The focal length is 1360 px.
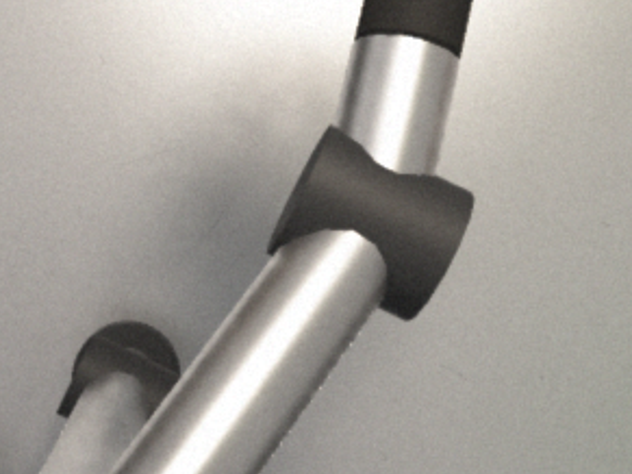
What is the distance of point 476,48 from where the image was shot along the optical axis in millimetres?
959

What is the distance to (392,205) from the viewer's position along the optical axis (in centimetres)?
51.7

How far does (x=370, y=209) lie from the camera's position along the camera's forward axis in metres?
0.515

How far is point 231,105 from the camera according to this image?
37.21 inches

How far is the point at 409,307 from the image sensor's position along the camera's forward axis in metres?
0.530

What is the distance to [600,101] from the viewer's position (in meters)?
0.967
